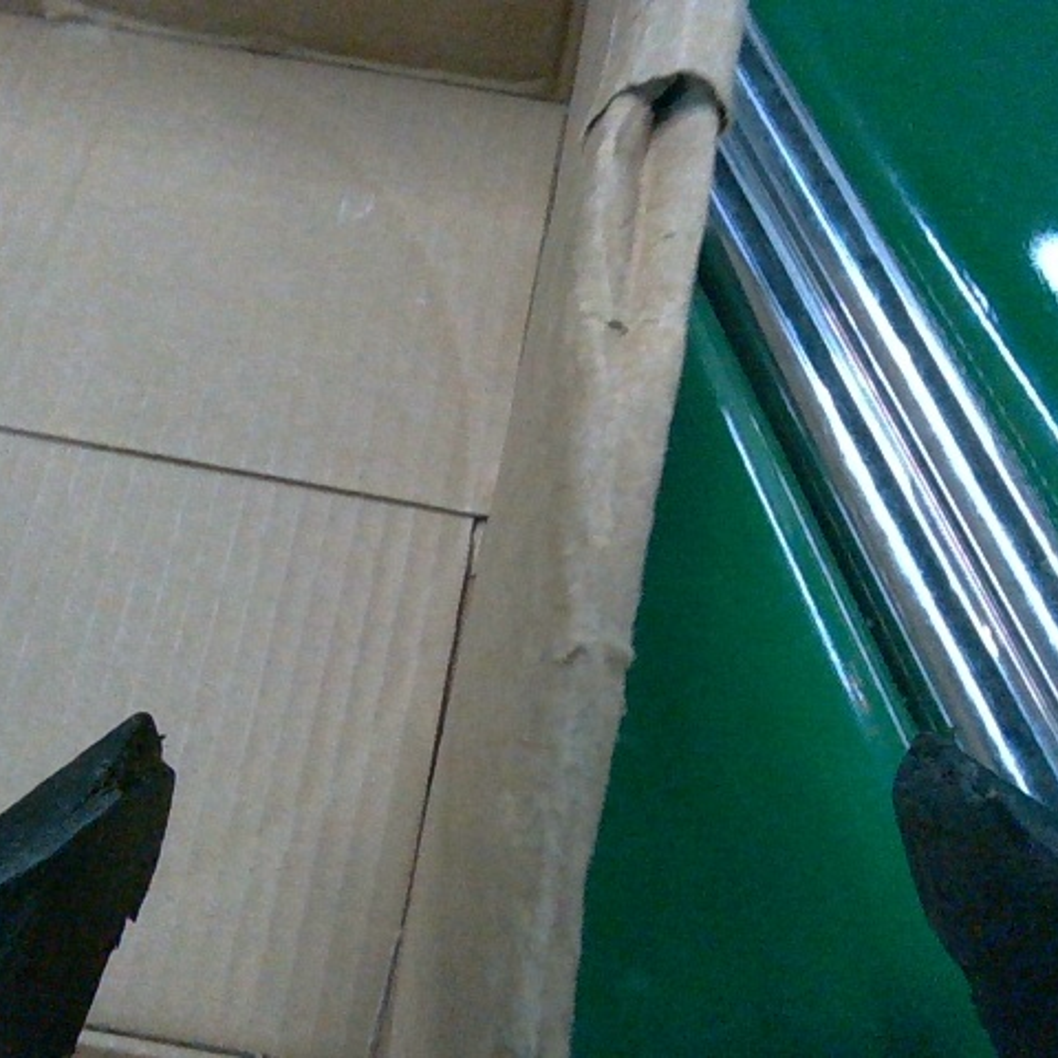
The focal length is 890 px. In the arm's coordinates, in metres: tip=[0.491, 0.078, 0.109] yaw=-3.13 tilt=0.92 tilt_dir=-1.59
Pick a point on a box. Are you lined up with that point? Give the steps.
Box: at (201, 384)
Going straight down, the gripper lands at: (525, 746)
Gap right in the image ≈ -0.079 m
Gap up in the image ≈ 0.121 m
Image right, in the arm's axes = (cos(yaw), sin(yaw)) = (cos(-3.13), sin(-3.13)) = (-1.000, -0.012)
Image up, in the arm's axes = (-sin(yaw), cos(yaw)) = (0.012, -1.000)
Move = gap right × image right + gap up × image up = -0.079 × (-1.000, -0.012) + 0.121 × (0.012, -1.000) = (0.080, -0.120) m
New position = tip + move = (0.491, 0.078) + (0.080, -0.120) = (0.571, -0.042) m
Length of the move = √(0.080² + (-0.120)²) = 0.144 m
Lined up (within 0.02 m)? 0.144 ≥ 0.02, so no
